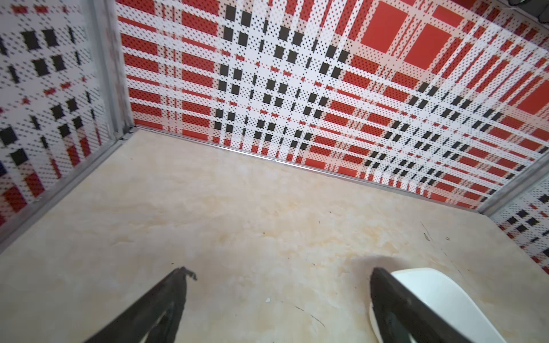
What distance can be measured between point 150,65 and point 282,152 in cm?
37.0

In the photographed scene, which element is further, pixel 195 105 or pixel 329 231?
pixel 195 105

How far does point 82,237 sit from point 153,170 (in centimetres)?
15.4

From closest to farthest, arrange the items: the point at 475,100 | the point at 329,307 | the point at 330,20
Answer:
the point at 329,307, the point at 330,20, the point at 475,100

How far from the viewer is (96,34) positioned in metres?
0.358

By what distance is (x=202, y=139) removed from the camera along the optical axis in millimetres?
525

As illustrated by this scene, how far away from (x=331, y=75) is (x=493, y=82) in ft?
1.312

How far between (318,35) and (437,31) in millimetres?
254

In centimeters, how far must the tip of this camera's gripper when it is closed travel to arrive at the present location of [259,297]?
21.0

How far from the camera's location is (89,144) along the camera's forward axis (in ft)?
1.326

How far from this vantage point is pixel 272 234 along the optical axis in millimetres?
350

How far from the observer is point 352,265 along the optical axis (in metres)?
0.347

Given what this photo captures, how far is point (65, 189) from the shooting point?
316mm

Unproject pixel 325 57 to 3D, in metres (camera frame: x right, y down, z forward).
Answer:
(0.111, -0.235, 0.428)

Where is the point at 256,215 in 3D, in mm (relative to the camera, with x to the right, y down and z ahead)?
(-37, 82, 375)

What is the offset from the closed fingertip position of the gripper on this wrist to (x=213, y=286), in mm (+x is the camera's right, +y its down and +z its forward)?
(-84, 99, 169)

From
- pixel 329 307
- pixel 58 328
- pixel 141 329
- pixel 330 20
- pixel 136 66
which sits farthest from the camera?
pixel 136 66

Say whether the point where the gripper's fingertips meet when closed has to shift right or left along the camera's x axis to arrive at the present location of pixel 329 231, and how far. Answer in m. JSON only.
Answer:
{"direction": "right", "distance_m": 0.111}

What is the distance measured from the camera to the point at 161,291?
0.254 ft

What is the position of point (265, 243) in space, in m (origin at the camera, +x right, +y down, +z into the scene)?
(-0.017, 0.119, 0.334)

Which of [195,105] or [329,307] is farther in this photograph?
[195,105]

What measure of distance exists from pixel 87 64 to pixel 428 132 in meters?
0.816

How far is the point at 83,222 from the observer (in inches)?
11.01

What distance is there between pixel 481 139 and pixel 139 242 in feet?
2.851

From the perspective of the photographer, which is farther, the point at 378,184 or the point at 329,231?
the point at 378,184

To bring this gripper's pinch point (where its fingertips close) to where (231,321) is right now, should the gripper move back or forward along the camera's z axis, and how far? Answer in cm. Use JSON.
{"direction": "forward", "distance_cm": 14.4}

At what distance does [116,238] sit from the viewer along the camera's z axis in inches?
10.85
